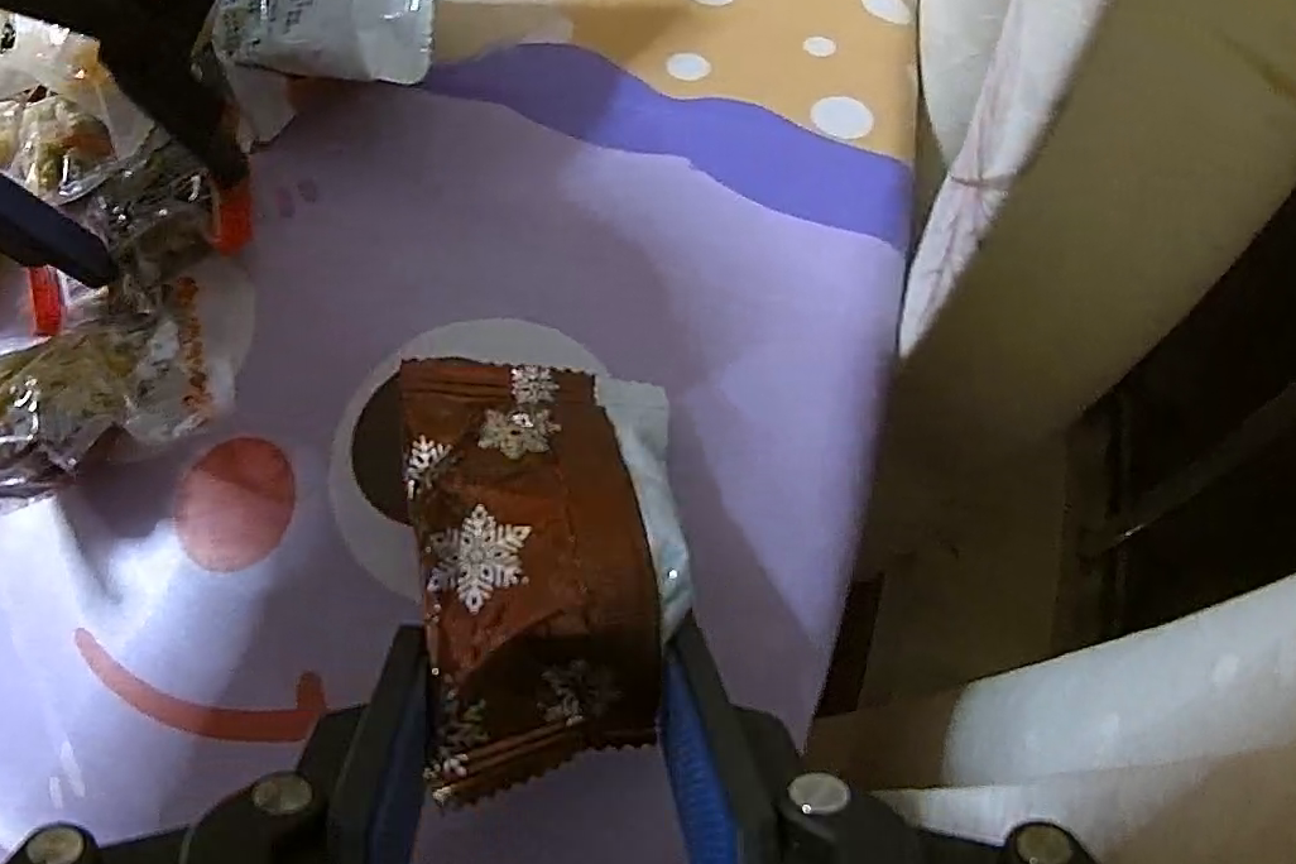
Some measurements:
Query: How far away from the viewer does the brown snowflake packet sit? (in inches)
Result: Looks like 4.6 in.
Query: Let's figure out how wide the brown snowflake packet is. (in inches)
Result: Probably around 1.4 in.
